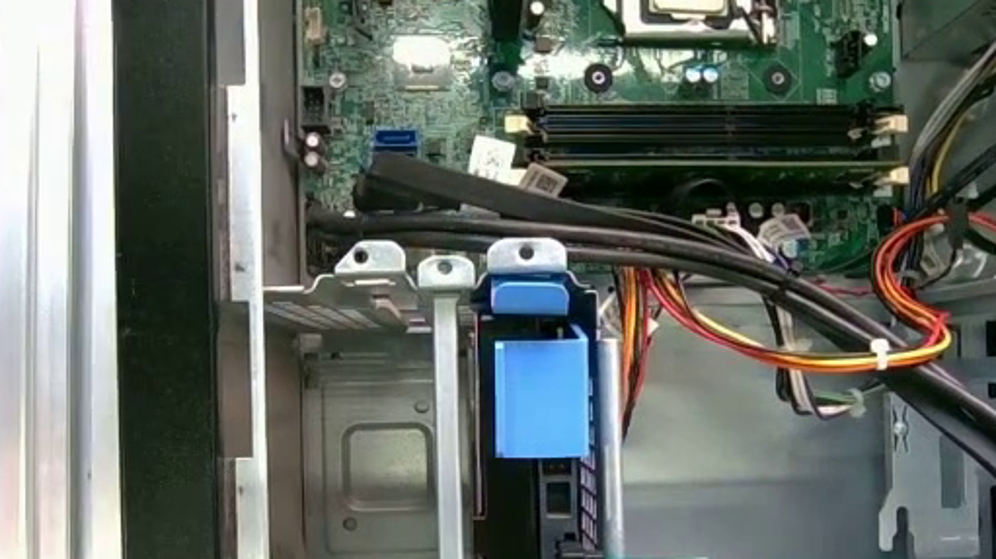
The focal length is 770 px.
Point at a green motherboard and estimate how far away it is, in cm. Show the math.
Location: (400, 51)
Edge pixels: (299, 52), (893, 52)
Apparent size = 893 - 299 = 594 px
True size ~ 24.6 cm
Depth = focal length * true size / apparent size = 770 * 24.6 / 594 = 31.9 cm
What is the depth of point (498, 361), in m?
0.170
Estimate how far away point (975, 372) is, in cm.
27.6
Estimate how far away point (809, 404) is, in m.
0.278
